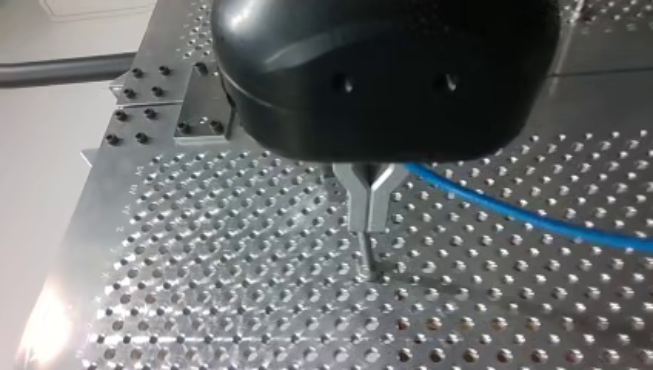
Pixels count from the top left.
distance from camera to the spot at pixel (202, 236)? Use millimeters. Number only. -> 369
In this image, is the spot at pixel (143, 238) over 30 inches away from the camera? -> No.
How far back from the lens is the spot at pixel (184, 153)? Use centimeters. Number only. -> 42.0
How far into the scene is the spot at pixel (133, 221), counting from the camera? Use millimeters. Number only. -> 386
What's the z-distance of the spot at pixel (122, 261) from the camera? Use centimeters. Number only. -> 36.5
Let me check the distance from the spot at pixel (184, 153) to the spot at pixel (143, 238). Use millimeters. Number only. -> 87
